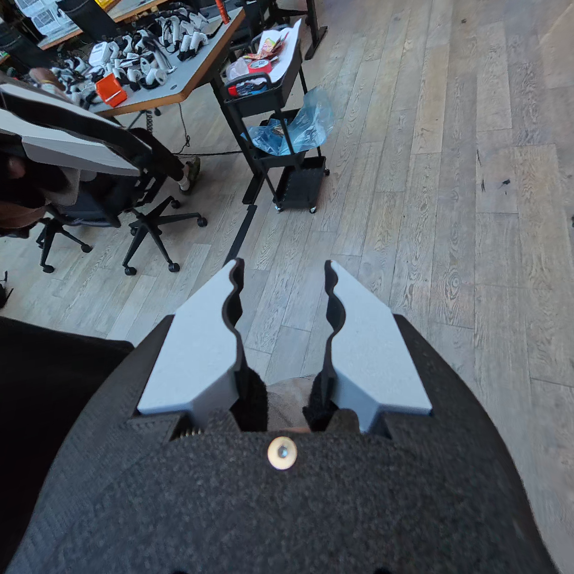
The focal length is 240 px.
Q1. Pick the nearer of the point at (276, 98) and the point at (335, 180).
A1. The point at (276, 98).

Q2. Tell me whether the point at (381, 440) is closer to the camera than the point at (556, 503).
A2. Yes.

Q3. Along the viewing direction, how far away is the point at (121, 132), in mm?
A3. 209 millimetres.

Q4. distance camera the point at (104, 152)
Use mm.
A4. 180 millimetres.

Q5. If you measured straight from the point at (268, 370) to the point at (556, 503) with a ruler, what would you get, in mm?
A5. 1041 millimetres.

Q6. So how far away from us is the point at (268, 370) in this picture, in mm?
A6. 1173 millimetres.

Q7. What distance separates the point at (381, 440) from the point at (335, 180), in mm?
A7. 1734 millimetres.

